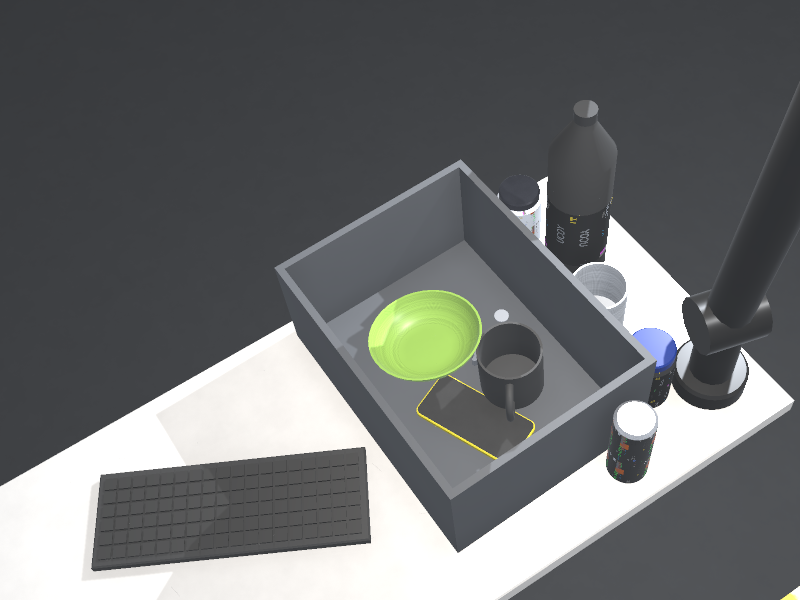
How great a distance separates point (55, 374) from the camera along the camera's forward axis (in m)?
2.538

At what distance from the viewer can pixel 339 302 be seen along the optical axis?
1.485m

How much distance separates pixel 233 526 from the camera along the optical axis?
1328 mm

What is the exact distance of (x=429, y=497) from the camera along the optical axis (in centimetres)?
126.4

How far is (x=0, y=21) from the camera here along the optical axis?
3296 mm

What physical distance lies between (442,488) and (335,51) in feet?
7.035

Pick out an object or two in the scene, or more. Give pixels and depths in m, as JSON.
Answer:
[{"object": "phone", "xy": [473, 418], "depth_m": 1.387}, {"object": "bottle", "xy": [580, 189], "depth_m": 1.333}]

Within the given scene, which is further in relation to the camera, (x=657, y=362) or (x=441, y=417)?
(x=441, y=417)

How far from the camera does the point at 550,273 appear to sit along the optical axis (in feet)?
4.410

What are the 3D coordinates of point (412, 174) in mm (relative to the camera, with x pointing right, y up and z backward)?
(34, 337, -2783)

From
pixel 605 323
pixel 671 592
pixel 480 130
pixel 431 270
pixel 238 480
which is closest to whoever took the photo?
pixel 605 323

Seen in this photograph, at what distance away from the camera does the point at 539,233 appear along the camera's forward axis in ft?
5.031

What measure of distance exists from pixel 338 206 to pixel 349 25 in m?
0.697

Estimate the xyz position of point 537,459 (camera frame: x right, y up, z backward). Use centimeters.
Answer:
(16.3, -18.9, -122.9)

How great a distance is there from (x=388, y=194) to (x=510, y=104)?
0.451 m

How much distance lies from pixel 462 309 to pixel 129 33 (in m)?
2.200

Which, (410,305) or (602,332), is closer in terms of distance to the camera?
(602,332)

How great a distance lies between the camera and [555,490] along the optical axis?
52.44 inches
